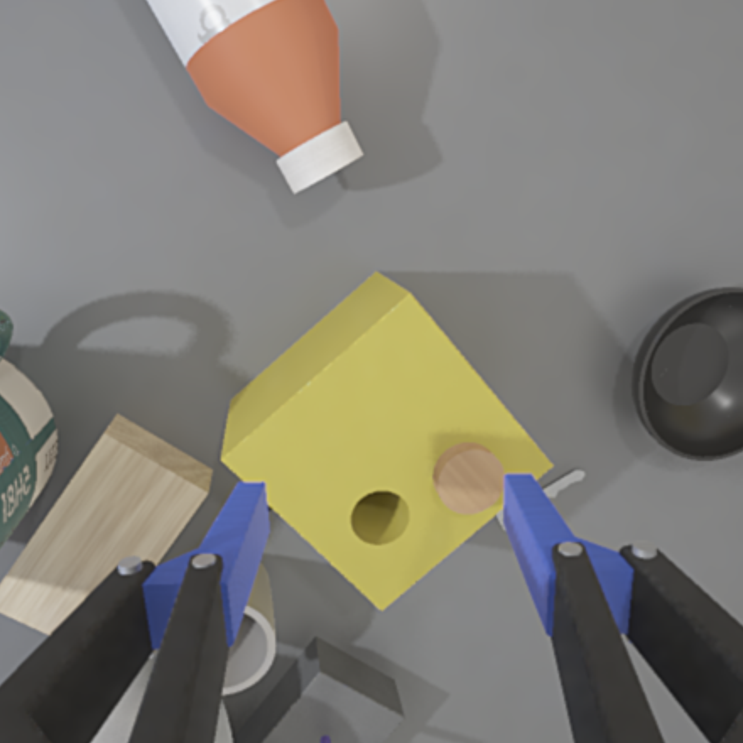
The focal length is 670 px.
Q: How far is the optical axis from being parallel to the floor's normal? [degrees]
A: 17 deg
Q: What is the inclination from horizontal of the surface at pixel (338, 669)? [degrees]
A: 90 deg
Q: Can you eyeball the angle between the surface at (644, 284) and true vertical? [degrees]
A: 90 deg
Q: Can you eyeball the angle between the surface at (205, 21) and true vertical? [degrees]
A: 58 deg
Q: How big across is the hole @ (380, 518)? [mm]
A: 22 mm
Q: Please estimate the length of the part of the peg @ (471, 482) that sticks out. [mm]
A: 8 mm
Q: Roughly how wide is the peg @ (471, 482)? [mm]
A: 25 mm
